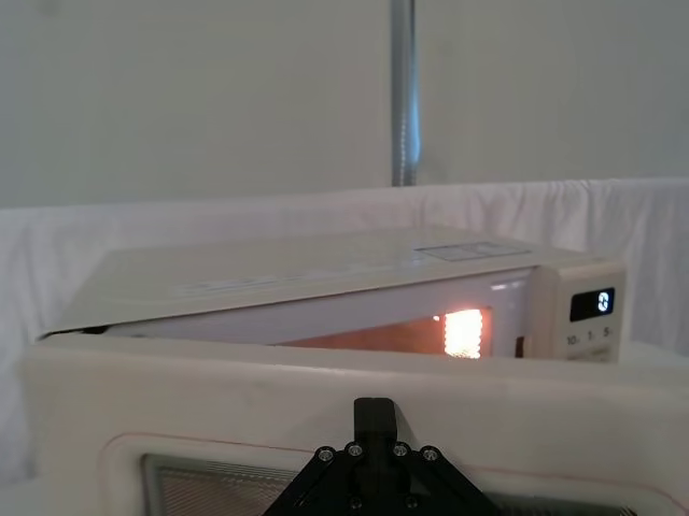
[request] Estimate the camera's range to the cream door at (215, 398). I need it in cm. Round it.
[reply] 19 cm.
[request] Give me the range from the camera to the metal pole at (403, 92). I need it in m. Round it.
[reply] 0.89 m.
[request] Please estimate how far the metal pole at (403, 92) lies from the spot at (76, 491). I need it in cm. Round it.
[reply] 87 cm.
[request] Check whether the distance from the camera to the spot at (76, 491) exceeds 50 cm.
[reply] No.
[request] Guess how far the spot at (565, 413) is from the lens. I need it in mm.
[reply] 170 mm.
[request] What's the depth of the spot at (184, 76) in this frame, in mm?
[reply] 758 mm.
